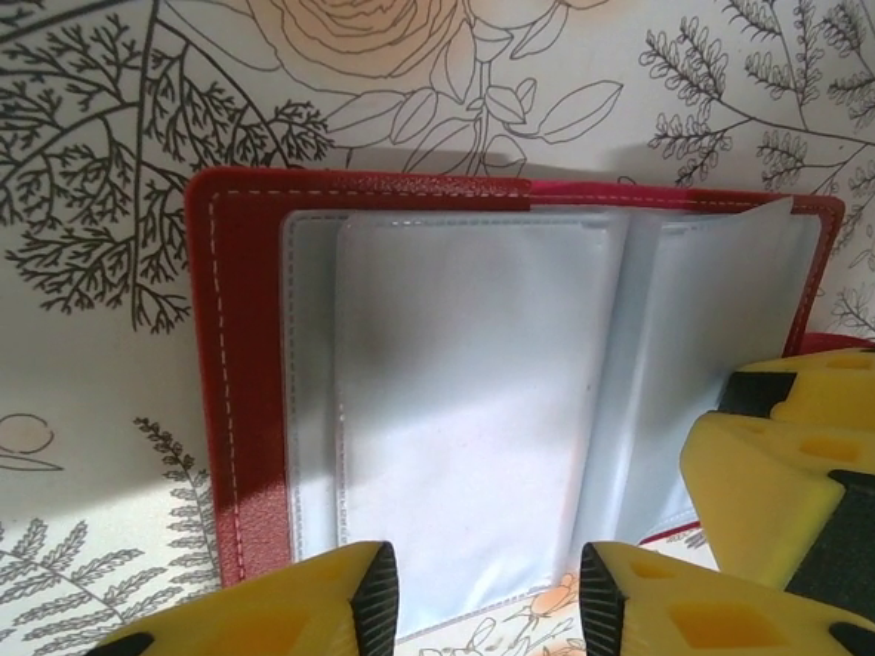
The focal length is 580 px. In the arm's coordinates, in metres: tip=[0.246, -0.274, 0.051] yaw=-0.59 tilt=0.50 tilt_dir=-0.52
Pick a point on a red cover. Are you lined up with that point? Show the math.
Red cover: pixel (239, 208)
Spot straight below the gripper: (420, 477)
Offset right in the picture ≈ -0.025 m
Offset up in the picture ≈ 0.055 m
Picture right, in the arm's axes = (cos(yaw), sin(yaw)) = (cos(-0.59), sin(-0.59)) = (0.831, -0.556)
Picture up, in the arm's axes = (-sin(yaw), cos(yaw)) = (0.556, 0.831)
Move = offset right × picture right + offset up × picture up = -0.025 × (0.831, -0.556) + 0.055 × (0.556, 0.831) = (0.010, 0.060) m
New position = tip + move = (0.246, -0.274) + (0.010, 0.060) = (0.256, -0.214) m
Length of the move = √(0.010² + 0.060²) = 0.061 m
Lined up (within 0.02 m)? 0.061 ≥ 0.02, so no
